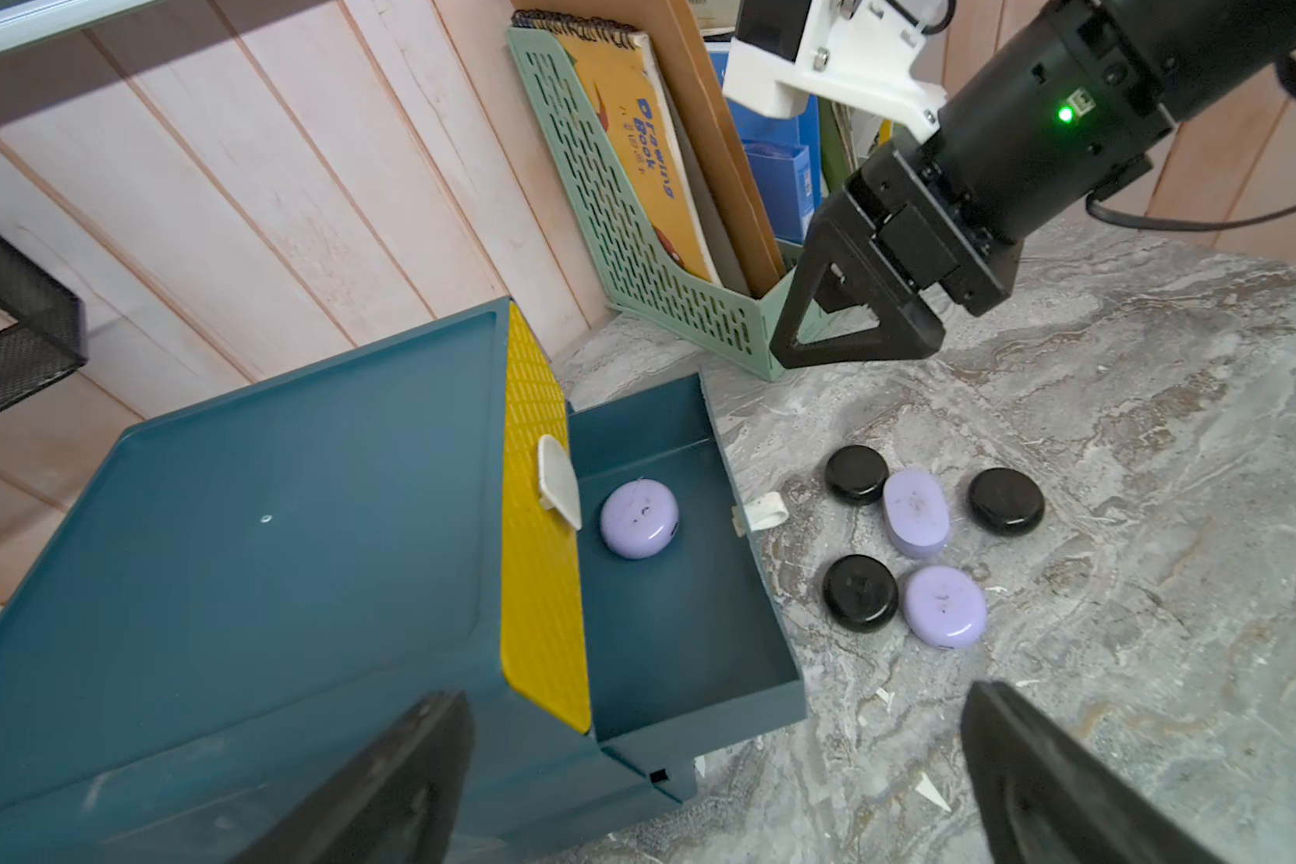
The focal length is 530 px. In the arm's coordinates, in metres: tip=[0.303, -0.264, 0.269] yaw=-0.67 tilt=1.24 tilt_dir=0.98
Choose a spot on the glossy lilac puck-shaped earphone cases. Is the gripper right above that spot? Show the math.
Glossy lilac puck-shaped earphone cases: at (946, 606)
Spot straight below the gripper: (820, 857)
Offset right in the picture ≈ 0.094 m
Offset up in the picture ≈ 0.110 m
Picture right, in the arm's axes = (cos(yaw), sin(yaw)) = (cos(-0.67), sin(-0.67)) = (0.784, -0.621)
Picture up, in the arm's axes = (-sin(yaw), cos(yaw)) = (0.621, 0.784)
Move = offset right · picture right + offset up · picture up = 0.094 · (0.784, -0.621) + 0.110 · (0.621, 0.784) = (0.142, 0.028) m
Target = tip + move = (0.303, -0.264) + (0.142, 0.028) = (0.445, -0.236) m
Distance to move = √(0.142² + 0.028²) = 0.145 m
Lined up (within 0.02 m)? 0.145 ≥ 0.02, so no
